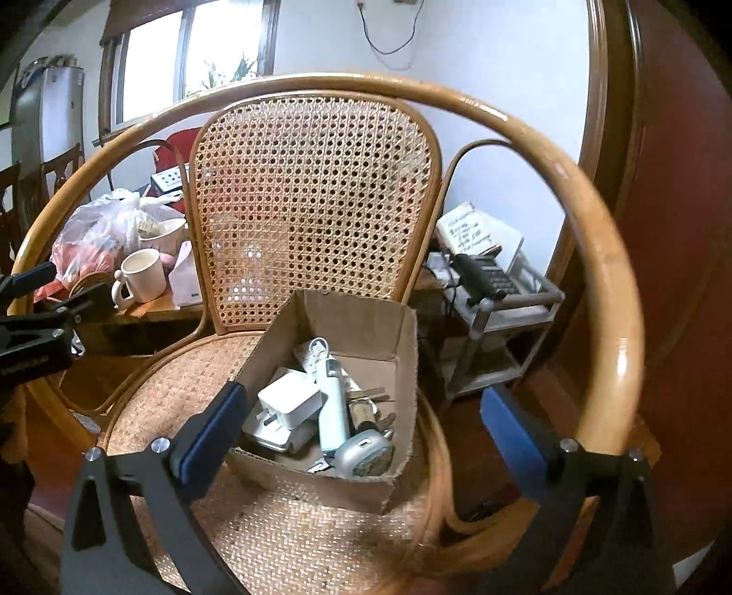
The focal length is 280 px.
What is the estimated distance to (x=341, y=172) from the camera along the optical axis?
350 millimetres

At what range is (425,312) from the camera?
3.289ft

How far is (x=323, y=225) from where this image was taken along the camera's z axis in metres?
0.380

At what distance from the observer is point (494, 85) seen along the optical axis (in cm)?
83.0

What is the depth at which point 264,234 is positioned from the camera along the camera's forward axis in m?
0.388

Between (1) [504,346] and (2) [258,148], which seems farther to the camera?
(1) [504,346]

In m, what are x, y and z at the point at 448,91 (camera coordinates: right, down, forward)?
(0.109, -0.279, 0.278)

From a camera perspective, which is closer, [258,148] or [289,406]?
[289,406]

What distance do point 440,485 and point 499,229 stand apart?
0.832m

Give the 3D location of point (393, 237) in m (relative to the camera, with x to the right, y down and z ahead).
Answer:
(0.039, -0.092, 0.376)

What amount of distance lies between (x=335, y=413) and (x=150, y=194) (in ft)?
5.427

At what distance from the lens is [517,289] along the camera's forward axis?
2.461 feet

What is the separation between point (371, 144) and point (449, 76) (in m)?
1.355

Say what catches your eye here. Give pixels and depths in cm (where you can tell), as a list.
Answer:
- cardboard box (320, 476)
- white charger block (290, 401): 24.7 cm
- white cable (315, 352)
- rattan chair (315, 192): 36.7 cm

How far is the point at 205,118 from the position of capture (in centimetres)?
143.7

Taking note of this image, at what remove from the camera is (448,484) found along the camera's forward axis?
0.248 m

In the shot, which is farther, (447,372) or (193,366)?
(447,372)

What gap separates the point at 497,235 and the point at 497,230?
0.061ft
